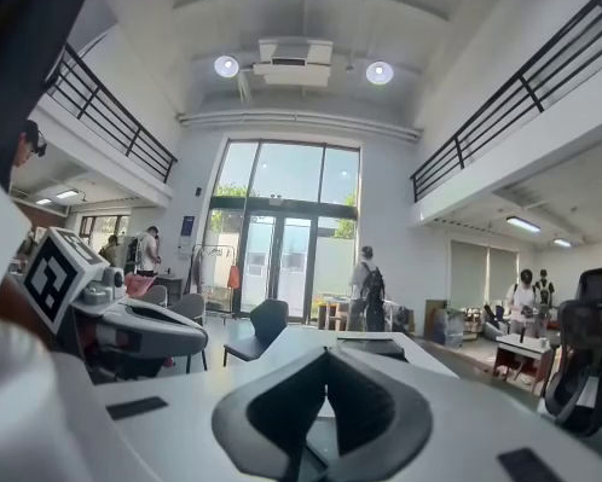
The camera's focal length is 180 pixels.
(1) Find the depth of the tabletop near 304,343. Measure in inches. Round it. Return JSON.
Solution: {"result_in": 32}
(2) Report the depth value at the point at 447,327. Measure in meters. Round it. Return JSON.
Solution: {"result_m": 2.78}
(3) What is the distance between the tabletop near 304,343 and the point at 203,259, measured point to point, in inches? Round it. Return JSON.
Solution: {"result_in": 155}
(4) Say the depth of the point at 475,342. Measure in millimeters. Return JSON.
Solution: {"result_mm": 2639}
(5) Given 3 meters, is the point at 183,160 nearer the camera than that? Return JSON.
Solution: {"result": false}
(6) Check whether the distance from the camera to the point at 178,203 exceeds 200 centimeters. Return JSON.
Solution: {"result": true}
